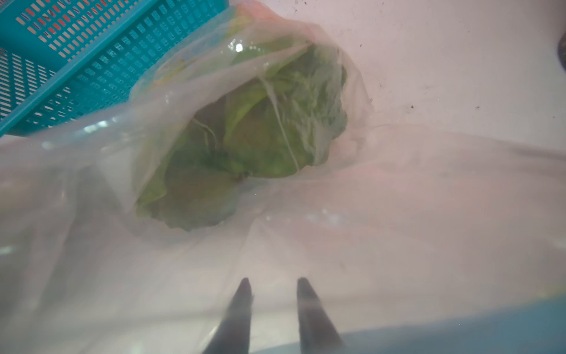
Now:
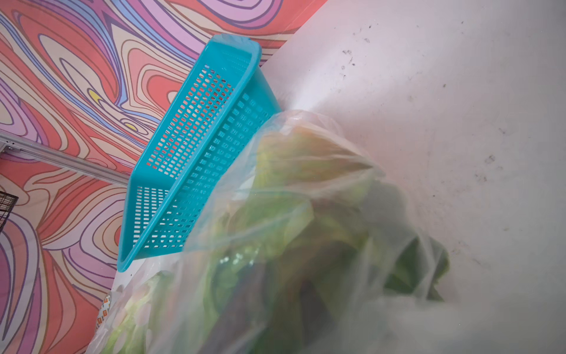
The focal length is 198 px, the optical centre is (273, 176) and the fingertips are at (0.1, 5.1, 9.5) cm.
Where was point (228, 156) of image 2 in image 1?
[158, 47]
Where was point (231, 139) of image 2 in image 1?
[166, 27]
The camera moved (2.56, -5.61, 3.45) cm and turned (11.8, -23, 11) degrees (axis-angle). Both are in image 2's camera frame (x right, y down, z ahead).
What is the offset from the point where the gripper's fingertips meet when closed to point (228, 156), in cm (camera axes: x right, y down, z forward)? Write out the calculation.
In image 1: (158, 47)
Lens distortion: small, but non-square pixels can throw off triangulation
Depth by eye ≈ 28.5 cm
Right of the camera ≈ -6.4 cm
Down from the camera ≈ -2.6 cm
From the fingertips = (right, down, depth) − fingertips = (-6.4, -2.6, 28.5) − (0.1, 5.1, 9.5) = (-6.5, -7.7, 19.0) cm
Between the fingers? no
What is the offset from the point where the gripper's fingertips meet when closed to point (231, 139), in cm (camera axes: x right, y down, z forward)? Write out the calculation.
In image 1: (166, 27)
Lens distortion: small, but non-square pixels can throw off triangulation
Depth by eye ≈ 27.0 cm
Right of the camera ≈ -5.7 cm
Down from the camera ≈ -4.7 cm
From the fingertips = (right, down, depth) − fingertips = (-5.7, -4.7, 27.0) − (0.1, 5.1, 9.5) = (-5.8, -9.8, 17.5) cm
Between the fingers? no
